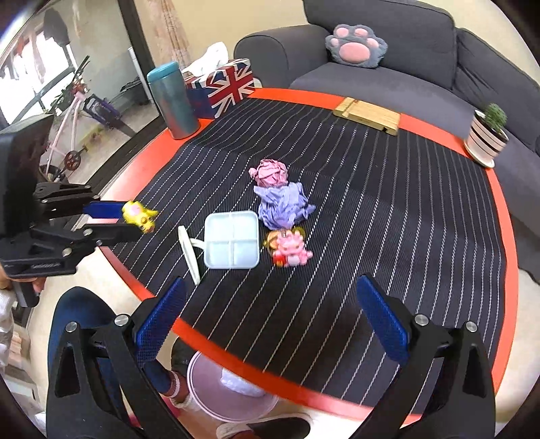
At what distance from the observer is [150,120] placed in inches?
60.90

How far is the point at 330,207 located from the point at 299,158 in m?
0.10

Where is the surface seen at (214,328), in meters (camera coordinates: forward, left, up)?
(0.174, 0.053, -0.104)

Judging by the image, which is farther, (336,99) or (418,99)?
(418,99)

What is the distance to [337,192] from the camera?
242 millimetres

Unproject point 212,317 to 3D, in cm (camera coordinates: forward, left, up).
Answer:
(18.0, 5.5, -9.6)

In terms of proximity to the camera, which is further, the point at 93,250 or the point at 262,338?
the point at 262,338

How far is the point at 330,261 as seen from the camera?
20.1 cm

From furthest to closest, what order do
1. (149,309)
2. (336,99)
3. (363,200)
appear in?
1. (336,99)
2. (363,200)
3. (149,309)

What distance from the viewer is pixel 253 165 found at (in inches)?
11.19

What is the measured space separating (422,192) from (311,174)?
162 mm

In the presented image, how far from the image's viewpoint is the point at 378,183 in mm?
247

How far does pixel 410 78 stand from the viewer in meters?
0.61

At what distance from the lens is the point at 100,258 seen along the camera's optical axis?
2.737 feet

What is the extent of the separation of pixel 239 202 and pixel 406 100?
61.6cm

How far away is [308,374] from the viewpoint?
14.1 centimetres

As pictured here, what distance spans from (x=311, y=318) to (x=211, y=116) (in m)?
0.42
